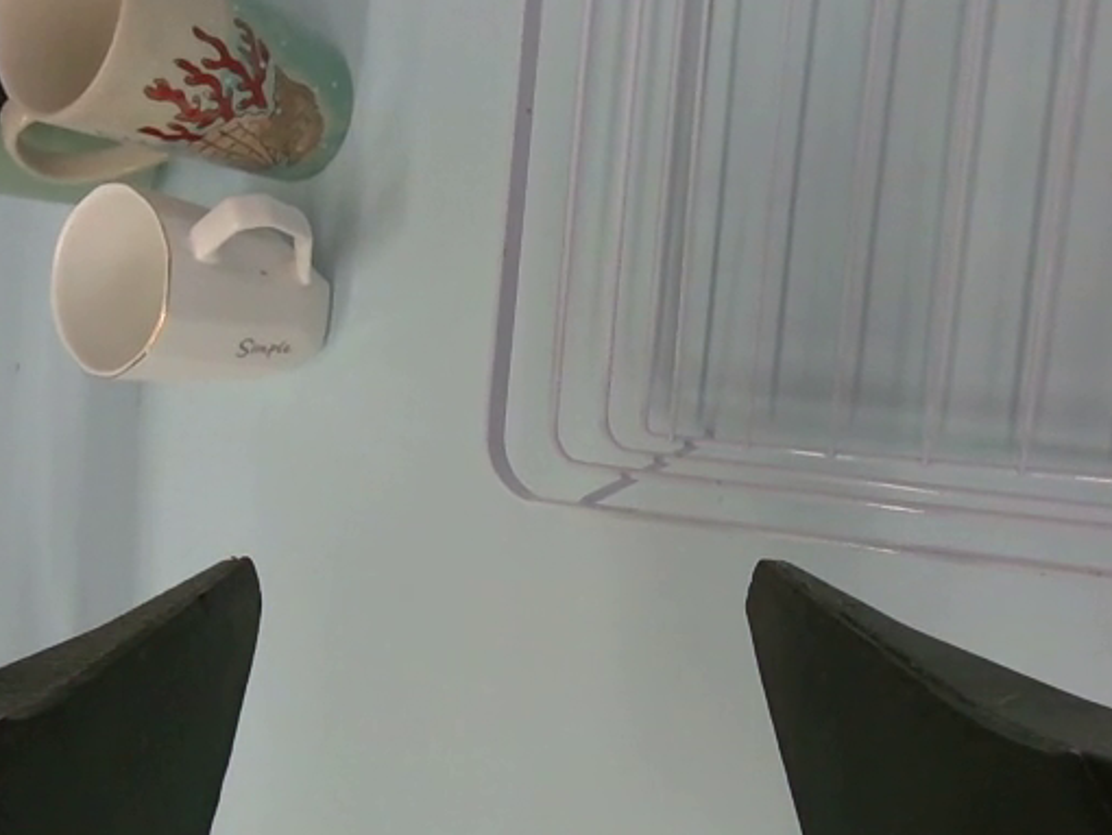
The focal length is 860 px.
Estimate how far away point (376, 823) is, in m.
0.449
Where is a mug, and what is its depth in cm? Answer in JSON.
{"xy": [173, 291], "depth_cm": 34.8}
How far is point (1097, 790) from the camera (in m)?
0.062
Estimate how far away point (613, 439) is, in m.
0.370
